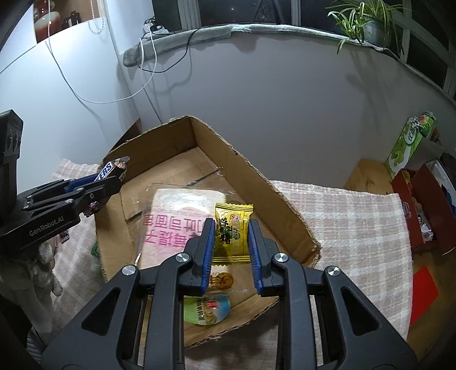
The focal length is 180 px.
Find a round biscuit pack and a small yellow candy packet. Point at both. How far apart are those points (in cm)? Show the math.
Round biscuit pack: at (207, 310), depth ≈ 11.7 cm
Small yellow candy packet: at (232, 233), depth ≈ 11.6 cm
Gap across the image ≈ 7.7 cm
Depth gap = 11.7 − 11.6 = 0.1 cm
Total distance = √(gap across the image² + depth gap²) = √(7.7² + 0.1²) = 7.7 cm
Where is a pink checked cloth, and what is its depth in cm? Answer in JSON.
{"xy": [356, 222], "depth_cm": 17.9}
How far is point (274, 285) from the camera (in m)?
0.065
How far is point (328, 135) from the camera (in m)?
0.541
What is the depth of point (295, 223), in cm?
13.9
